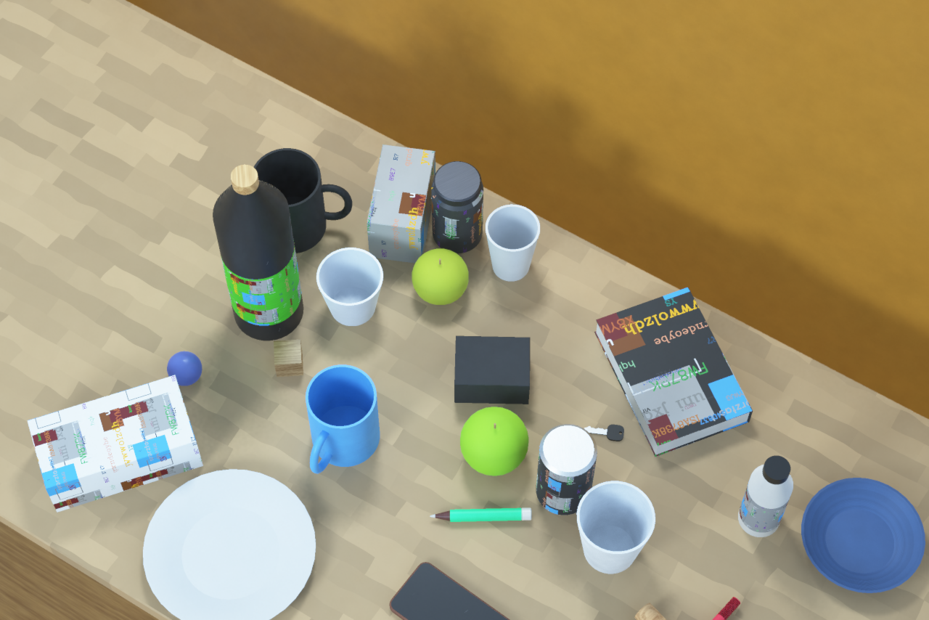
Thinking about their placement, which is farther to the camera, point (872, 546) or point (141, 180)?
point (141, 180)

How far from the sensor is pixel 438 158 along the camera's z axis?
281.0 centimetres

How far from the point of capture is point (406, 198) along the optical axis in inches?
92.63

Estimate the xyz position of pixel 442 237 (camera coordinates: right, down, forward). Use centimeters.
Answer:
(-2.8, -9.2, 238.4)

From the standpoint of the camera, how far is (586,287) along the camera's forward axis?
7.847ft

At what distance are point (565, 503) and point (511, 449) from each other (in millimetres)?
90

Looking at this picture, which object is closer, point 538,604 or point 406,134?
point 538,604

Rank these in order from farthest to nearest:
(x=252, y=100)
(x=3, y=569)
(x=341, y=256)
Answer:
(x=3, y=569) > (x=252, y=100) > (x=341, y=256)

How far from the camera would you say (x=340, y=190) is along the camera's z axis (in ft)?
7.710

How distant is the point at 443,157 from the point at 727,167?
0.537m

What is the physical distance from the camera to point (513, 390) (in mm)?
2280

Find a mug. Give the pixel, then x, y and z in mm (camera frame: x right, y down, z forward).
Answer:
(342, 406), at (-149, 118, 2306)

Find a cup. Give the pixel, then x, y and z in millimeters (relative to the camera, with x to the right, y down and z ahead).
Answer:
(512, 240), at (60, -88, 2397)

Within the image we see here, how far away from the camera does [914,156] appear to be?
85.88 inches

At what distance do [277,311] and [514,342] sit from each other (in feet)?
0.955

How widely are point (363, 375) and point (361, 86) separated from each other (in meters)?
0.685

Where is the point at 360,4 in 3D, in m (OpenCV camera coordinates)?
(-0.143, -0.419, 2.590)

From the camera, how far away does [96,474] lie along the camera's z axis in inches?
86.33

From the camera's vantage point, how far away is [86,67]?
2.553m
